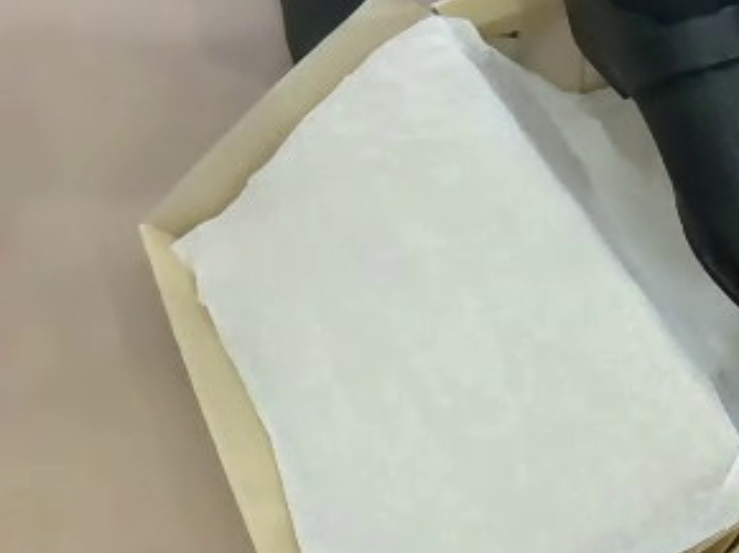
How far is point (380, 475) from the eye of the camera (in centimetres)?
46.1

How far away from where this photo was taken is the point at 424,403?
0.450 meters

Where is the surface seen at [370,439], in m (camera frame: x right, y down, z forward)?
(0.000, 0.084, 0.469)

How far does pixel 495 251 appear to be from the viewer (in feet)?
1.452

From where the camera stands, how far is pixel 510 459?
410 millimetres

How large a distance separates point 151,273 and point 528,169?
0.879 ft

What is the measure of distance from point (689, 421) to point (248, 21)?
49.8 centimetres

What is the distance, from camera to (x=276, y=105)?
538 mm

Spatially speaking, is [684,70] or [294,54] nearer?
[684,70]

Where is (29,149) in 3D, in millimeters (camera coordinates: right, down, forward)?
(-262, -100, 673)

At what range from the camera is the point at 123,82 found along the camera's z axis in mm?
698

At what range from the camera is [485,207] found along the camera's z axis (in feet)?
1.485

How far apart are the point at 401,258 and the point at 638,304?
136 mm

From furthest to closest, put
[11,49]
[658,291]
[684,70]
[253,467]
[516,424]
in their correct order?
[11,49]
[658,291]
[253,467]
[516,424]
[684,70]

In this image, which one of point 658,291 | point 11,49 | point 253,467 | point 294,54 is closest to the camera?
point 253,467

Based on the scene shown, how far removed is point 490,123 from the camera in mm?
463

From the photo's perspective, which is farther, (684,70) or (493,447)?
(493,447)

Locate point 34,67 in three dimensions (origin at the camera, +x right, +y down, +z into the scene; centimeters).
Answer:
(-28.1, -17.7, 72.7)

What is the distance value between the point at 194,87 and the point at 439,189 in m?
0.285

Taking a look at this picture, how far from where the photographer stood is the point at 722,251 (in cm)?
37.8

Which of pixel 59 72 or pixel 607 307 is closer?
pixel 607 307

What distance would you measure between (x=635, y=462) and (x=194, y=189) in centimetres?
32.0

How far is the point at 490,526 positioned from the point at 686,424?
105 mm
